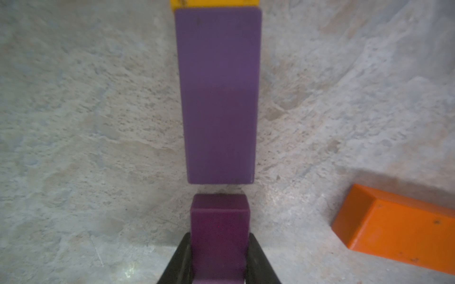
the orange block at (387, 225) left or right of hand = right
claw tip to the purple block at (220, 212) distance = 3.0 centimeters
